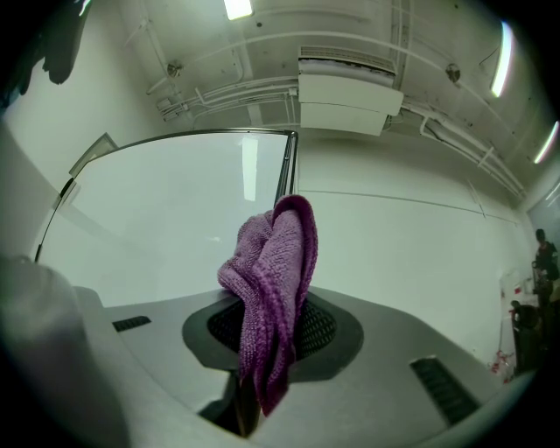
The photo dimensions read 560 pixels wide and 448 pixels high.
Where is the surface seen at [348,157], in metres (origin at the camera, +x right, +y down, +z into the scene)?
(0.736, -0.638, 1.190)

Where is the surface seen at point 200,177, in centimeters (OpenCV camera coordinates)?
(-12.2, -6.8, 18.9)

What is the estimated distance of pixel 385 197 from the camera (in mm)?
899

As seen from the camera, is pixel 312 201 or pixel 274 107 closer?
pixel 312 201

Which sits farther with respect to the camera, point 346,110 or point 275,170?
point 346,110

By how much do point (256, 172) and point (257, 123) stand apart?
179.5cm

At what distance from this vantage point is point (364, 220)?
838 mm

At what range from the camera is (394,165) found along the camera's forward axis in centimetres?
106.5

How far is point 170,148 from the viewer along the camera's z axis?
238 mm

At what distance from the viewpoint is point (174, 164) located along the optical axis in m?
0.206

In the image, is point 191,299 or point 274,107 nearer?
point 191,299

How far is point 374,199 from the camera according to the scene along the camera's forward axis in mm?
909

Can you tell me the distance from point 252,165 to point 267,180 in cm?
4.2

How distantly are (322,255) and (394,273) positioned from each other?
48.5 centimetres

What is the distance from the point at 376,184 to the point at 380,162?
1.247 ft

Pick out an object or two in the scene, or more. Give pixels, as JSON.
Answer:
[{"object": "cloth", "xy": [272, 290]}]

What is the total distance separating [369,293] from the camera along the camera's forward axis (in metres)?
0.610

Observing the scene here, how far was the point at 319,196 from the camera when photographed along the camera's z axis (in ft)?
3.229
